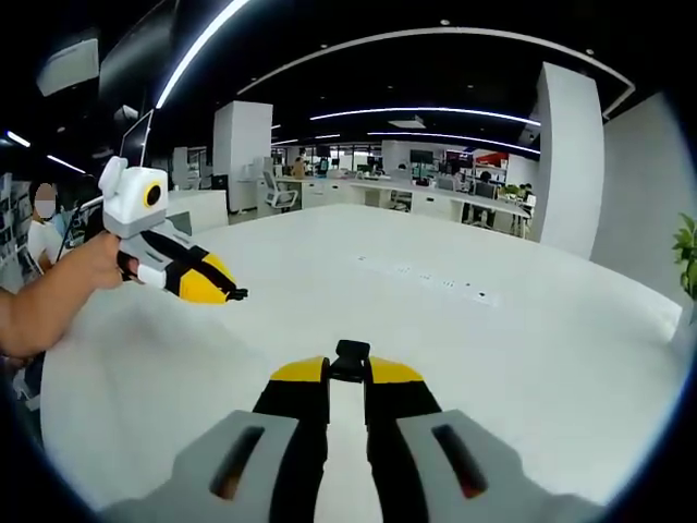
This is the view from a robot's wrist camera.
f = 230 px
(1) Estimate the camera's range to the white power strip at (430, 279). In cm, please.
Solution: 37.4
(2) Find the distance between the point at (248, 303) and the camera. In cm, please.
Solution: 29.0
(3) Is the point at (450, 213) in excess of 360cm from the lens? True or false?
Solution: False.
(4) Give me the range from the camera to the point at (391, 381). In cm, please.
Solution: 8.5
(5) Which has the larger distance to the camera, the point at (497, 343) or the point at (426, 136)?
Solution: point at (426, 136)
